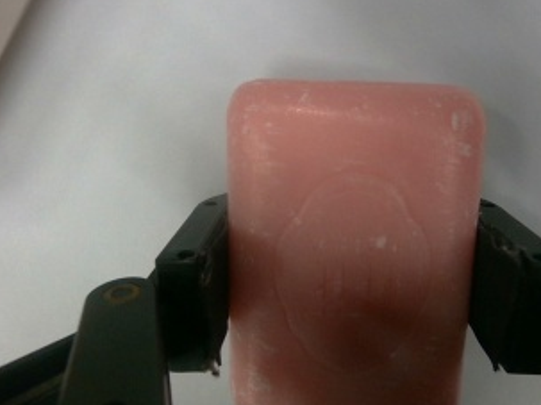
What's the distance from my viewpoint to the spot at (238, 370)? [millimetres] 78 millimetres
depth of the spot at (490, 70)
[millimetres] 96 millimetres
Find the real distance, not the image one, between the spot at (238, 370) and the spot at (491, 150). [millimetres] 84 millimetres
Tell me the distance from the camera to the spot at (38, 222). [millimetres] 117 millimetres
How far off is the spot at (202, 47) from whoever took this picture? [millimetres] 103 millimetres
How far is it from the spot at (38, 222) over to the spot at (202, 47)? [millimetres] 69 millimetres
